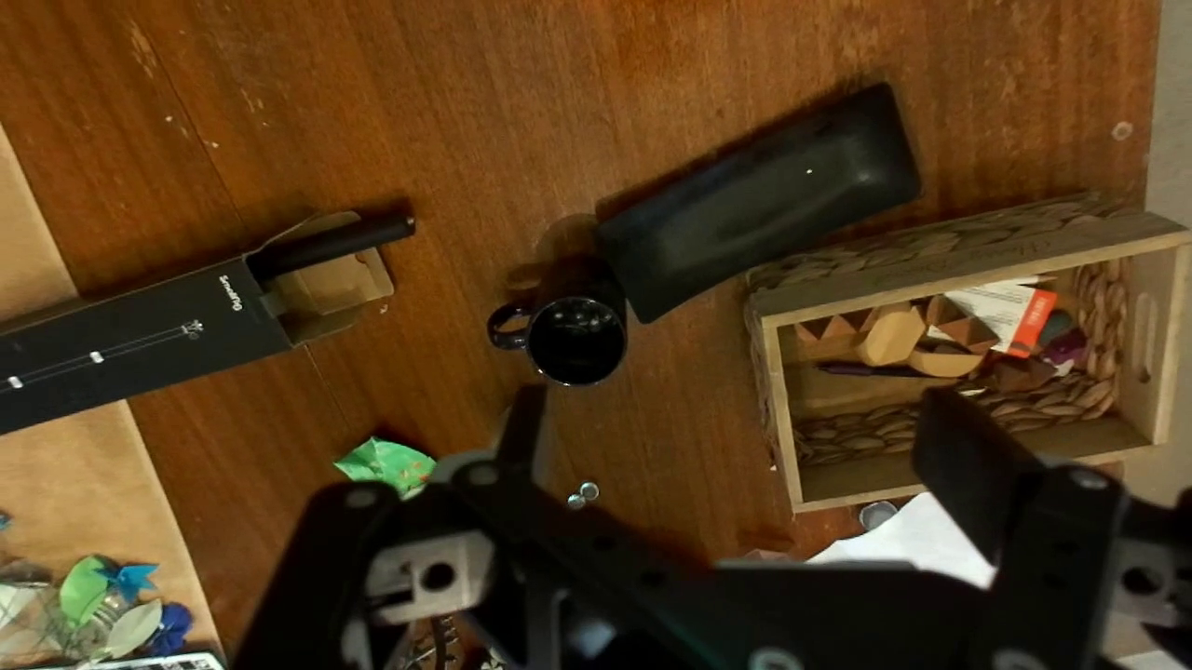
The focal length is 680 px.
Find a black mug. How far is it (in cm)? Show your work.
Pixel: (573, 336)
Edges: (530, 359), (621, 289)
Apparent size = √((621 − 530)² + (359 − 289)²) = 115 px
True size ≈ 9.5 cm
Depth = focal length × true size ÷ apparent size = 680 × 9.5 ÷ 115 = 56.2 cm
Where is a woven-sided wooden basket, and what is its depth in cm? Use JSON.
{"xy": [1111, 252], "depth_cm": 47.2}
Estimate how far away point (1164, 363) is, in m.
0.499
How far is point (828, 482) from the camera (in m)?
0.612
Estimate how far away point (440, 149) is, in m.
0.577
